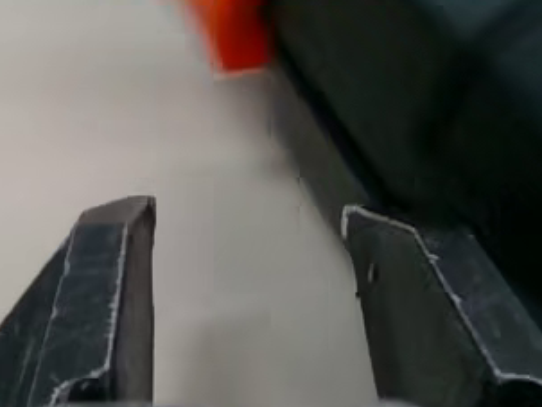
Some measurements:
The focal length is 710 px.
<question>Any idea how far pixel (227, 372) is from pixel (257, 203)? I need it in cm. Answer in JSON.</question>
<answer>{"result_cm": 3.4}</answer>
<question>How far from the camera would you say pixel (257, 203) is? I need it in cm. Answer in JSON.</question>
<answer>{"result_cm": 13.2}</answer>
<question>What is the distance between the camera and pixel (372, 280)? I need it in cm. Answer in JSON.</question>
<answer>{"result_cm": 10.3}</answer>
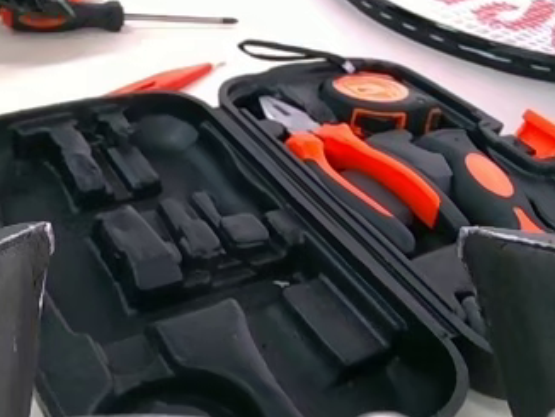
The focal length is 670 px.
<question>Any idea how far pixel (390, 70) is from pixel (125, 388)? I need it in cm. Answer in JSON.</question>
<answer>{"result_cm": 29.9}</answer>
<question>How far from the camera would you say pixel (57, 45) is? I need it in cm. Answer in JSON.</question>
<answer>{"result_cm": 48.8}</answer>
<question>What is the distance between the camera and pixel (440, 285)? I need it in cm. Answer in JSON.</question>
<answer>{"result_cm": 28.2}</answer>
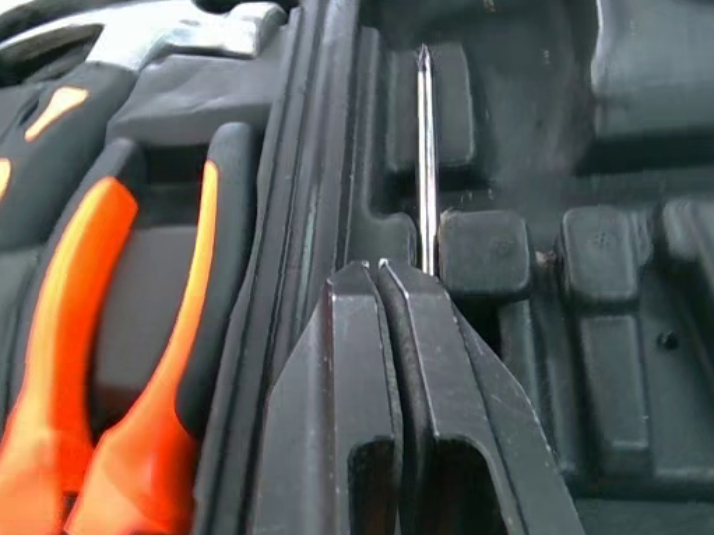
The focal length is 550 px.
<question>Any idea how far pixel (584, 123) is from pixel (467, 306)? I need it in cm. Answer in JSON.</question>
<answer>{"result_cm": 5.5}</answer>
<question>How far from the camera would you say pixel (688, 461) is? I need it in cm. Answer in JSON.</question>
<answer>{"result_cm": 9.3}</answer>
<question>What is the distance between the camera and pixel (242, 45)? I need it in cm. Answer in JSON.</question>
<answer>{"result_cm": 16.5}</answer>
